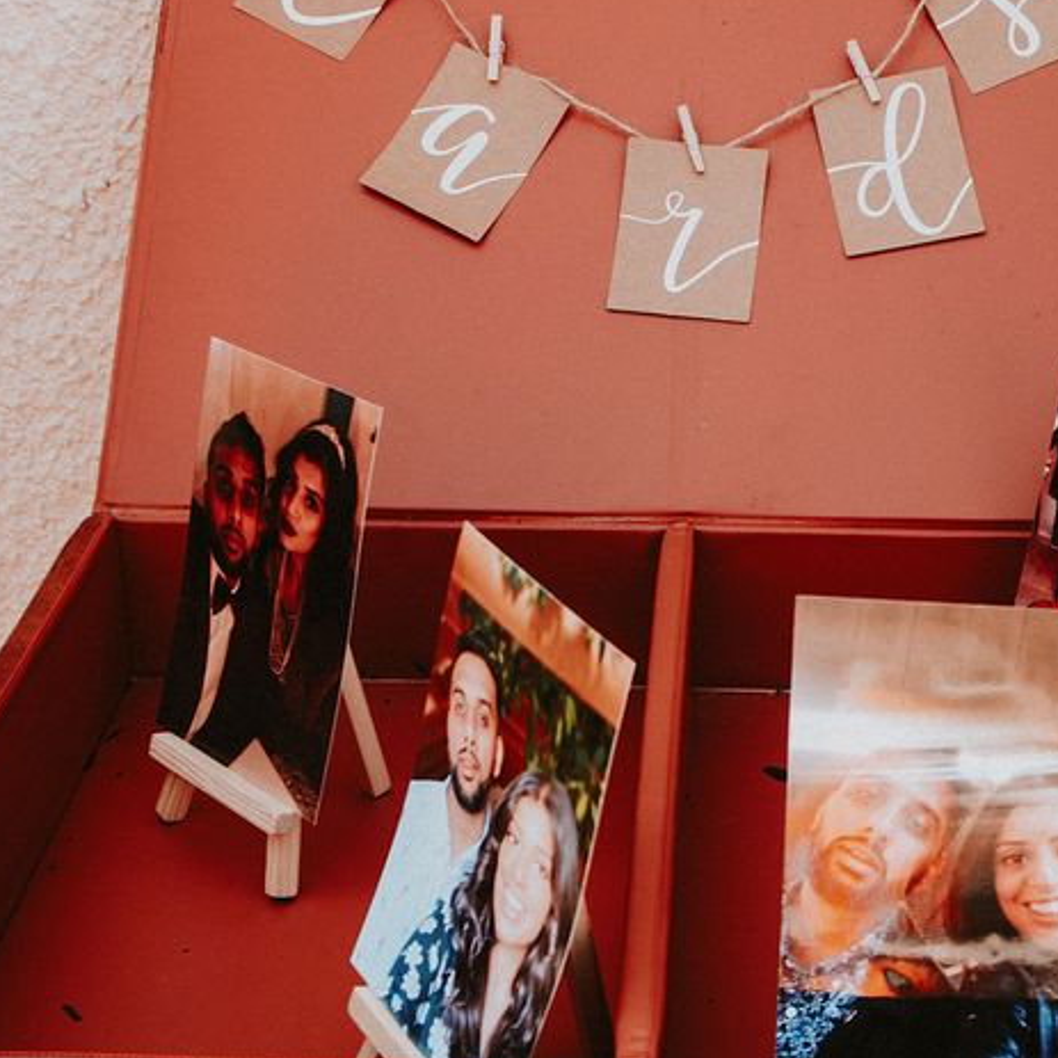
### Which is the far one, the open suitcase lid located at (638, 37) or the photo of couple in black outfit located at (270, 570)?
The open suitcase lid

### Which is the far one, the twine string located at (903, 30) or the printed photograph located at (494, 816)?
The twine string

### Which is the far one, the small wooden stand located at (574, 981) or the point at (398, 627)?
The point at (398, 627)

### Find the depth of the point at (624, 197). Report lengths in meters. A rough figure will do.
0.93 m

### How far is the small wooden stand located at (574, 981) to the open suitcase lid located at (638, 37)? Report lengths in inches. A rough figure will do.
15 in

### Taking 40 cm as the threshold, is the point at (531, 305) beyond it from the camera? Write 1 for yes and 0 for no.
1

